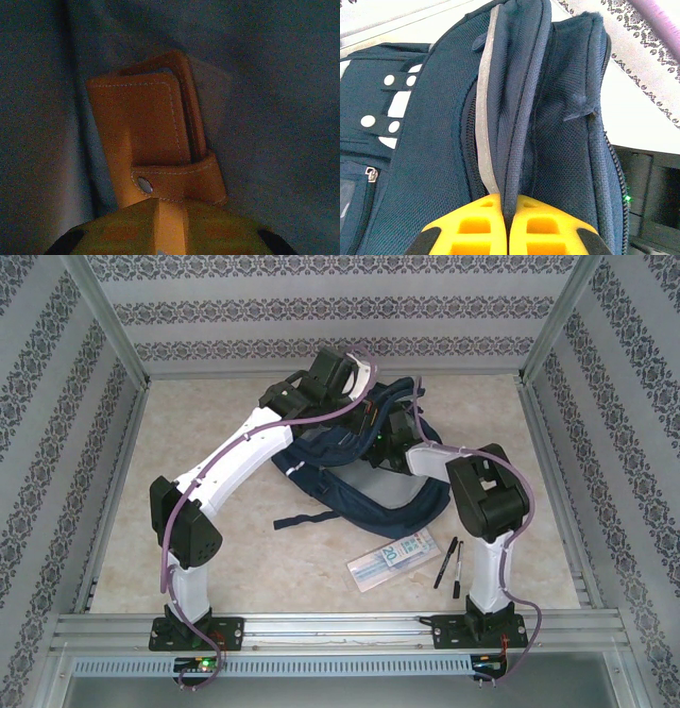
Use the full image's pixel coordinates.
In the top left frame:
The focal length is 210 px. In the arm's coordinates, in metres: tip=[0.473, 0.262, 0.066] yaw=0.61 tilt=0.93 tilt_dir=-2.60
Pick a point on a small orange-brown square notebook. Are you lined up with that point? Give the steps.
Small orange-brown square notebook: at (144, 122)
Where the gripper would land if lowered straight down: (171, 208)
Error right in the image ≈ -0.015 m
Error up in the image ≈ 0.038 m
Image right, in the arm's axes = (cos(yaw), sin(yaw)) = (cos(0.61), sin(0.61)) = (0.820, 0.573)
Image up, in the arm's axes = (-sin(yaw), cos(yaw)) = (-0.573, 0.820)
Move = error right × image right + error up × image up = -0.015 × (0.820, 0.573) + 0.038 × (-0.573, 0.820) = (-0.034, 0.023) m
New position = tip + move = (0.473, 0.262) + (-0.034, 0.023) = (0.439, 0.285) m
Length of the move = √((-0.034)² + 0.023²) = 0.041 m
Lined up (within 0.02 m)? 0.041 ≥ 0.02, so no
